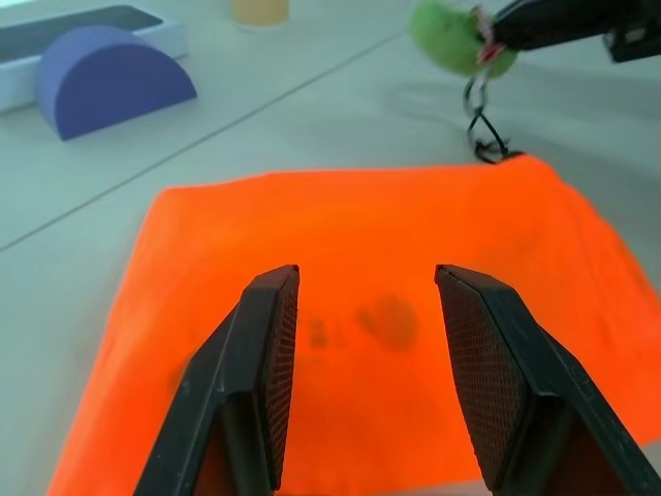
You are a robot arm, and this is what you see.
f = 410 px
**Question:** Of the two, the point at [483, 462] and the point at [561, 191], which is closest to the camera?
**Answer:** the point at [483, 462]

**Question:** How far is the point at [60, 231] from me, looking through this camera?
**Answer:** around 213 mm

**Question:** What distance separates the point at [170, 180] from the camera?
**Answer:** around 244 mm

